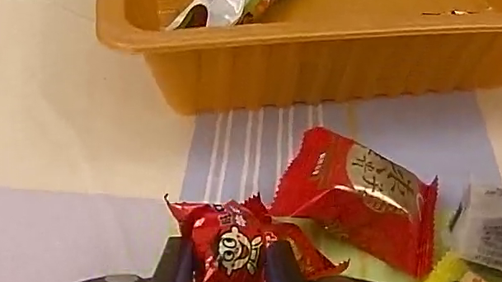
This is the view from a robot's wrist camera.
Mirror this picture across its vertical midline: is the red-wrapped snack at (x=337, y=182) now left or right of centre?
left
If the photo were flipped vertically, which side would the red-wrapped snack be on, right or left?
right
